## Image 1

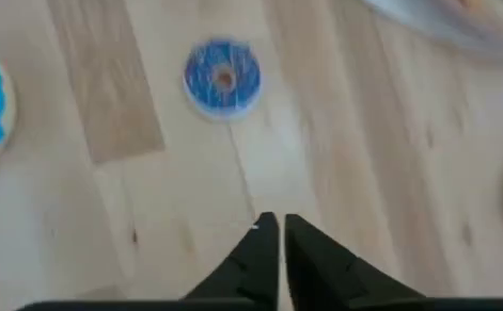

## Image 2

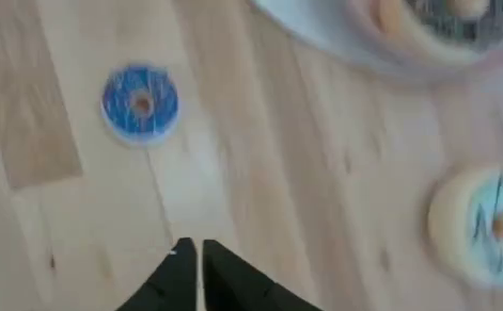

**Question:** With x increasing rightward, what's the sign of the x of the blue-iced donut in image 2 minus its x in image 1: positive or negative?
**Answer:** negative

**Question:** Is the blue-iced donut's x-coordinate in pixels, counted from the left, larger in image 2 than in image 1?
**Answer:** no

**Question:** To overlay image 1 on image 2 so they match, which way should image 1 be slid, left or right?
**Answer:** left

